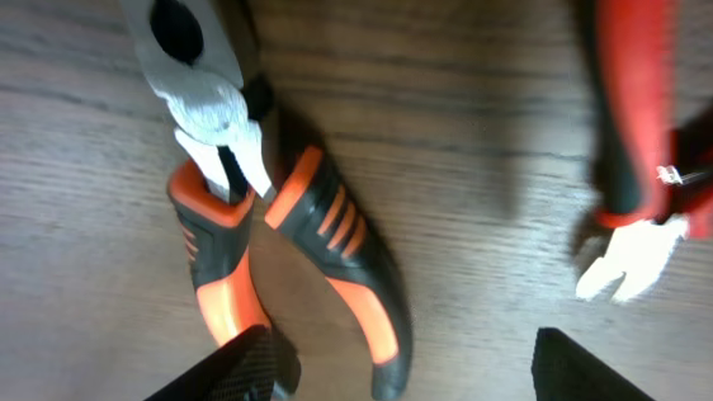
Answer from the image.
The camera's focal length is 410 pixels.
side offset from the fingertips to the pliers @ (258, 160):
2.9 centimetres left
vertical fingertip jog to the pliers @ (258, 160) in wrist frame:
4.3 centimetres up
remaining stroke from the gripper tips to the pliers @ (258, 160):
0.8 centimetres
